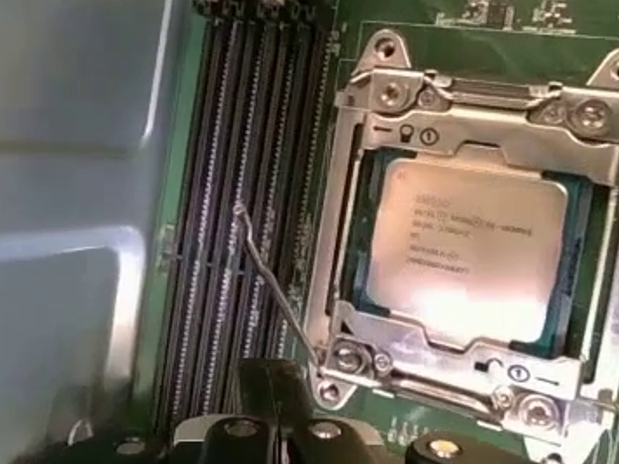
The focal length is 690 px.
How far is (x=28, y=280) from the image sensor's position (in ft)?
0.550

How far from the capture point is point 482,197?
0.555 ft

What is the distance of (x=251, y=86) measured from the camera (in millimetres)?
192

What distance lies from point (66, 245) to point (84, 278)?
0.049 ft

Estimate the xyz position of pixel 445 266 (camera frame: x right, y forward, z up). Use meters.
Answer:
(0.032, 0.173, -0.008)

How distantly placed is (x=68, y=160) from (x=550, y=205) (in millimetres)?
116

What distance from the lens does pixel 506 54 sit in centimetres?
17.2

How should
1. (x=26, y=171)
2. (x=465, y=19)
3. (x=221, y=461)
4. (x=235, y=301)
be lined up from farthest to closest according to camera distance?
(x=235, y=301) > (x=465, y=19) > (x=26, y=171) > (x=221, y=461)

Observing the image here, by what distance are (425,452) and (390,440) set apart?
7.9 centimetres

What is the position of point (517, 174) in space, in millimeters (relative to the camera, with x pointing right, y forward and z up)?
(48, 167, 14)

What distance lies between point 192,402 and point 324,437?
9.8 cm

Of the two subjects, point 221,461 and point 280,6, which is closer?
point 221,461

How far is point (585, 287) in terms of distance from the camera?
0.550ft

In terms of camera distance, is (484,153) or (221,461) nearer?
(221,461)

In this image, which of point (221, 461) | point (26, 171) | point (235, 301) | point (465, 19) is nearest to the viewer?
point (221, 461)

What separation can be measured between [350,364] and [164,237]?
0.066m

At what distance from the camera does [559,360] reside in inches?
6.62

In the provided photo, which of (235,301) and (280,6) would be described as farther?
(235,301)

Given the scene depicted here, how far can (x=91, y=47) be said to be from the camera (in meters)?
0.166

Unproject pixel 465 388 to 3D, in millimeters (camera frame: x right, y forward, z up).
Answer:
(37, 176, -37)

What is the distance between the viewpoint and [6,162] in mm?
147

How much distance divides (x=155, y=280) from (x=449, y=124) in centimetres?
9.8

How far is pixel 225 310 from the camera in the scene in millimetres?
201
